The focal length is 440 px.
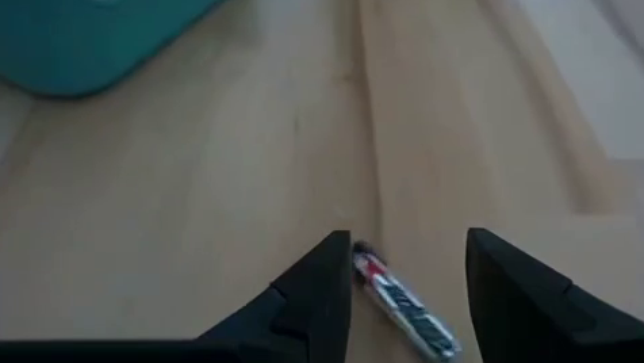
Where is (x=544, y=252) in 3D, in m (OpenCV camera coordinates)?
(0.074, 0.024, 0.140)

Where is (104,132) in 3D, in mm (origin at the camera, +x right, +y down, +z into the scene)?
(-84, -19, 177)

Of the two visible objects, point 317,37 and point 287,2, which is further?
point 287,2

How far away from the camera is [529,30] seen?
22.0cm

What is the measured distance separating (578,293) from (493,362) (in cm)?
2.5

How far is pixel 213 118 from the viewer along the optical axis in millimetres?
181

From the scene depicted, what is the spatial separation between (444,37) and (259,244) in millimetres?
143

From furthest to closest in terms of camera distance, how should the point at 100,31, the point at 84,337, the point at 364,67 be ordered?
the point at 364,67, the point at 100,31, the point at 84,337

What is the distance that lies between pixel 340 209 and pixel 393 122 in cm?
4.8

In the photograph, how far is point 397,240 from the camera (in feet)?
0.473

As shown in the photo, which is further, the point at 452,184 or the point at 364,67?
the point at 364,67

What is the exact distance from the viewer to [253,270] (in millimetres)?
139

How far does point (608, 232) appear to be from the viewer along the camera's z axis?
14.4 cm

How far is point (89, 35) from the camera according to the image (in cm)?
16.6

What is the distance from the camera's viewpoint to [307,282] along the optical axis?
0.077 m

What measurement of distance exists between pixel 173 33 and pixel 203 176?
0.274 ft

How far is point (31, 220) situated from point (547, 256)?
0.558ft

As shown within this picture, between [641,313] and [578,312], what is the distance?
0.298 ft

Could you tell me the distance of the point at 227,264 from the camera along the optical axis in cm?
14.0

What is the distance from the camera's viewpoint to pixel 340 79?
0.196 metres

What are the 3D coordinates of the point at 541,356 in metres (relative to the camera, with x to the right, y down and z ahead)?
(0.033, 0.027, 0.064)

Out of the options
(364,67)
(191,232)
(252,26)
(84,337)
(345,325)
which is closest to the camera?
(345,325)

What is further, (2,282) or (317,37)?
(317,37)
